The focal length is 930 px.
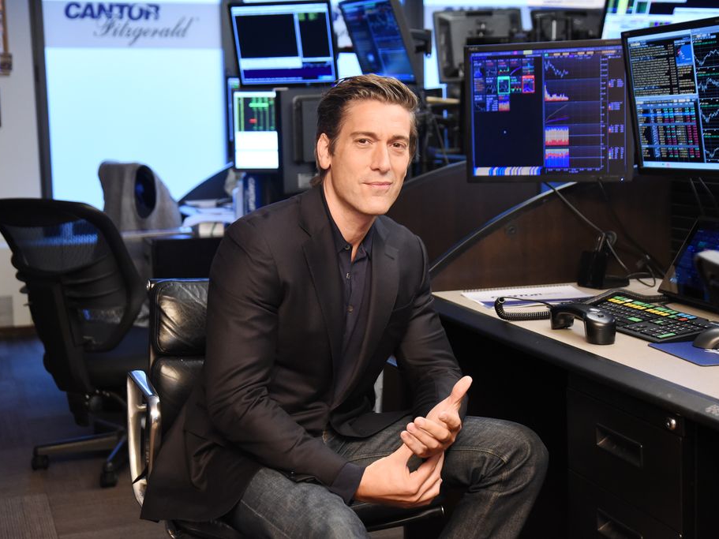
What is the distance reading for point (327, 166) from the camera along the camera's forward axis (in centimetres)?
187

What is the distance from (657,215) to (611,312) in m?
0.60

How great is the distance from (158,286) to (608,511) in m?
1.04

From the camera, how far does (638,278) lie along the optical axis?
99.5 inches

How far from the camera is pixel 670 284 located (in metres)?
2.22

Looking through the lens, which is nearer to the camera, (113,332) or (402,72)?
(113,332)

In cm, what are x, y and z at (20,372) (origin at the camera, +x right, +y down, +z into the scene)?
(-174, 53, 477)

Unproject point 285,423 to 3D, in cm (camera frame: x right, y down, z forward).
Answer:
(-13, 28, 168)

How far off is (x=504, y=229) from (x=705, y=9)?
2.27 metres

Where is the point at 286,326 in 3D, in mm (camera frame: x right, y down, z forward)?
(-140, 109, 1771)

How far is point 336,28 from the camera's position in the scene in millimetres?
6886

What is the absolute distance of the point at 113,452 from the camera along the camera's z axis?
10.7ft

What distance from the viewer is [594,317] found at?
6.13 feet

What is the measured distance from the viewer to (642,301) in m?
2.18

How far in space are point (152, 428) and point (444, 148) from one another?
2.58 meters

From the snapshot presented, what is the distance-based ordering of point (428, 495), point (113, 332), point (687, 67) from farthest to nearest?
1. point (113, 332)
2. point (687, 67)
3. point (428, 495)

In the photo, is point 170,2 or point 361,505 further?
point 170,2

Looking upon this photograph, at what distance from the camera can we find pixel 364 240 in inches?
75.1

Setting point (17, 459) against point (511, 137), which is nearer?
point (511, 137)

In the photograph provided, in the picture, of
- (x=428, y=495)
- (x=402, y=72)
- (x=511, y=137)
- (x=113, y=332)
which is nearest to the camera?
(x=428, y=495)

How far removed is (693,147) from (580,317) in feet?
1.84

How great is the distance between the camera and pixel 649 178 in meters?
2.58

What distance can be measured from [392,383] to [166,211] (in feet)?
7.69
